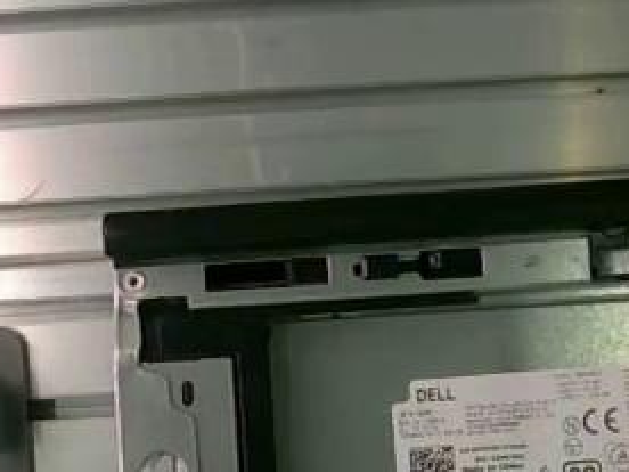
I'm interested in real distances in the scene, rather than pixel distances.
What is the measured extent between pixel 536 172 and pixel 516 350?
0.184 metres

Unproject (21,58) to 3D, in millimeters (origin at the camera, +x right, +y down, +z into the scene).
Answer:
(-120, -72, 367)

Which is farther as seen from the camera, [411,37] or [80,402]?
[411,37]

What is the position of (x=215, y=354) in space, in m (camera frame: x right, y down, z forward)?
(-0.022, 0.026, 0.193)

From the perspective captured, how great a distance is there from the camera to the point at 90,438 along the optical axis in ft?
1.145

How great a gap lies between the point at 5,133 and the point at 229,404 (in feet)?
0.713

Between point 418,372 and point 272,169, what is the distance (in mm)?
178

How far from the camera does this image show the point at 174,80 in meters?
0.371

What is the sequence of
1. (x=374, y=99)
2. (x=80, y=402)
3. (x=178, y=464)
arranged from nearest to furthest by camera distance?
(x=178, y=464) < (x=80, y=402) < (x=374, y=99)

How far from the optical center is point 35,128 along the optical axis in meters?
0.364

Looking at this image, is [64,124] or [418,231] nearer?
[418,231]

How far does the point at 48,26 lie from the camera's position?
36.9 centimetres

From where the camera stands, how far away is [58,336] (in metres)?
0.353

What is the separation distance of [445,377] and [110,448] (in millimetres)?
188

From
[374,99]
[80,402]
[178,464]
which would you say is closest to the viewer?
[178,464]

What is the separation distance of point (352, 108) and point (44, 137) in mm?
125

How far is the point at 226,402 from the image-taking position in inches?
7.49

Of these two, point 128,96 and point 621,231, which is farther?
point 128,96

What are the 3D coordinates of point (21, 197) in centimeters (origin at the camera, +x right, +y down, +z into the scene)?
(-11.9, -1.6, 36.0)

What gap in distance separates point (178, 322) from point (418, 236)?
0.055 metres

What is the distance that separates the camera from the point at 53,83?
36.7cm

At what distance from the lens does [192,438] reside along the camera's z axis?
0.187 metres

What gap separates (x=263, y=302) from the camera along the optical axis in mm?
196
